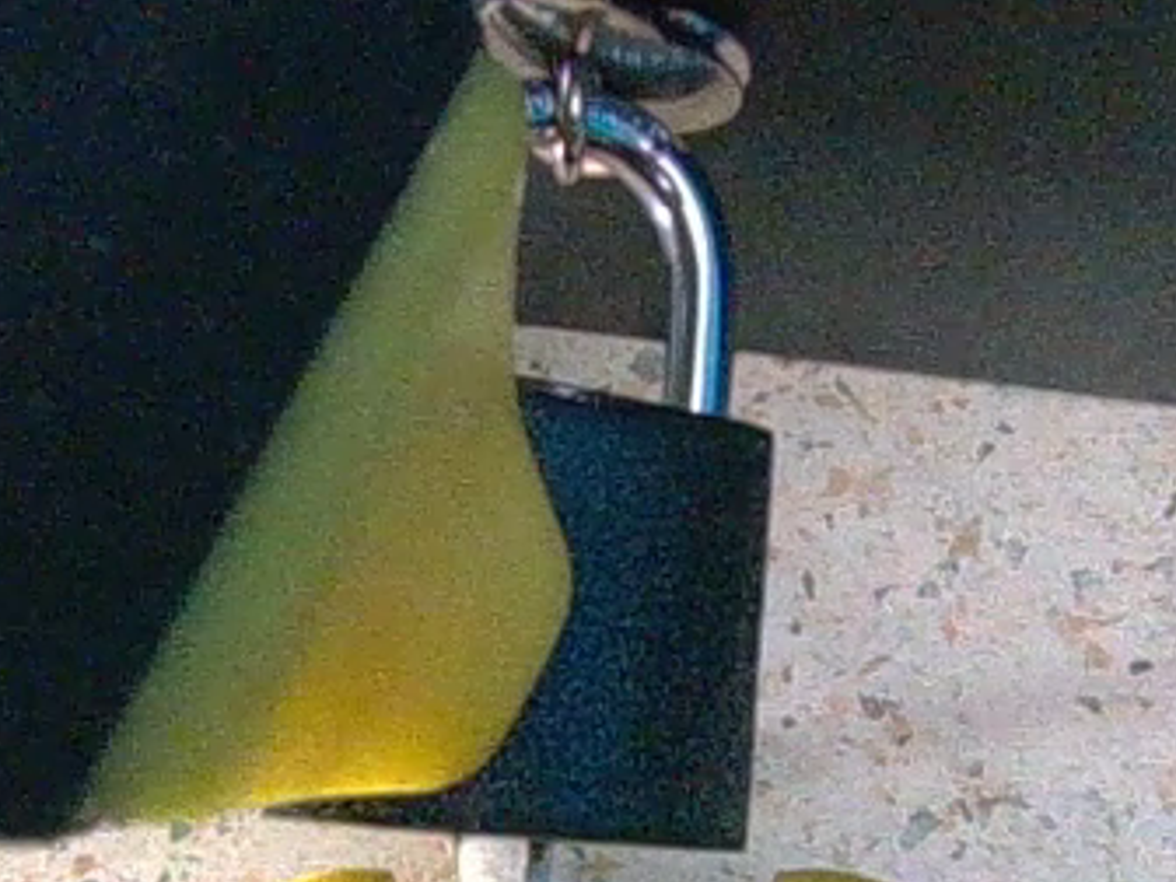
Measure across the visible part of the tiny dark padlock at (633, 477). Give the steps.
True size: about 4.4 cm
Opposite edges: (515, 836), (720, 218)
Size in the image = sqrt((720 - 515)^2 + (836 - 218)^2) = 651 px
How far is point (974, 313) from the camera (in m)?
0.131
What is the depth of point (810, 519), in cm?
14.3
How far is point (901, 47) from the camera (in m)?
0.094
